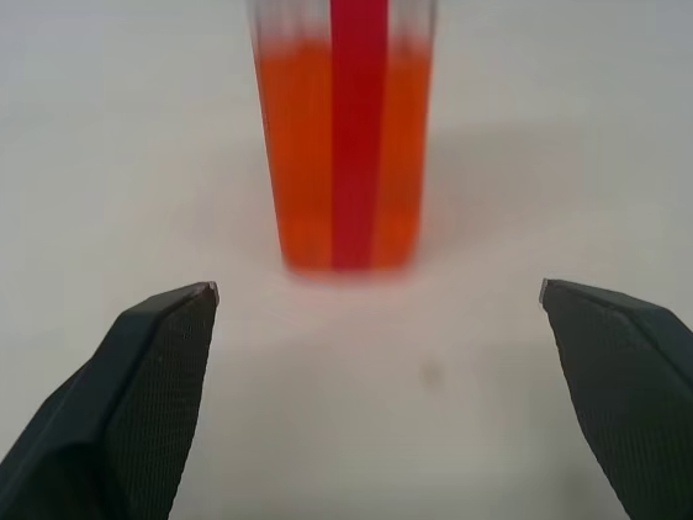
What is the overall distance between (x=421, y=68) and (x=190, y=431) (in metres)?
0.10

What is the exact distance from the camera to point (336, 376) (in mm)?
115

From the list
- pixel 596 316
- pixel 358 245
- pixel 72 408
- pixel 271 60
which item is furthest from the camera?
pixel 358 245

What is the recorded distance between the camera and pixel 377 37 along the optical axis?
0.11 meters

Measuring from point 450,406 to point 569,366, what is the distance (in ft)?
0.10

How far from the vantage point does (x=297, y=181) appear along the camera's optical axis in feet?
0.43

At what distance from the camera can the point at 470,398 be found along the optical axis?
0.364 ft

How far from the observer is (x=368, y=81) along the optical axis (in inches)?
4.65

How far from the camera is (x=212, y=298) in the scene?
95mm

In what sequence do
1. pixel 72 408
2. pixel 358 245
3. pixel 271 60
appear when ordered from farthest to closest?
pixel 358 245 > pixel 271 60 > pixel 72 408

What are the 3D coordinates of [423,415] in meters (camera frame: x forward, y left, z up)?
(0.109, -0.017, -0.035)

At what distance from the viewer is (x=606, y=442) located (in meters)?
0.08

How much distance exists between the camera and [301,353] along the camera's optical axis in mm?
120

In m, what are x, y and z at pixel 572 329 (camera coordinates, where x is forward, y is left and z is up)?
(0.091, -0.042, -0.013)

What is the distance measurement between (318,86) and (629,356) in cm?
8.7

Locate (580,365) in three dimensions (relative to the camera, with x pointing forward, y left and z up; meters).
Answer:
(0.087, -0.042, -0.019)

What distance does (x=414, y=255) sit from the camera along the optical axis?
150 millimetres

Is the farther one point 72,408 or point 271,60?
point 271,60

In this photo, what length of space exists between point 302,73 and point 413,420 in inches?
3.32

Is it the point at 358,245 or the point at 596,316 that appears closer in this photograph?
the point at 596,316

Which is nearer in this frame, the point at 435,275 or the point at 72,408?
the point at 72,408

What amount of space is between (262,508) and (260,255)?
0.08 meters
